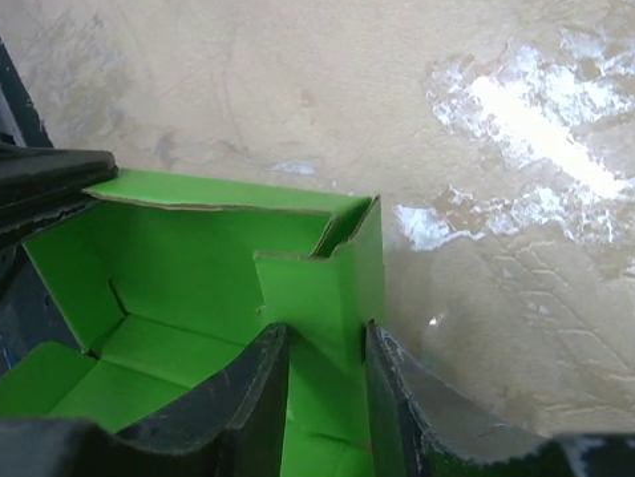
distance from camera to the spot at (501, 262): 17.2 cm
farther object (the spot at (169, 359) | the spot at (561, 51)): The spot at (169, 359)
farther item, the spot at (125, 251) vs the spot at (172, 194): The spot at (125, 251)
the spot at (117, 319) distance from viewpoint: 22.5 cm
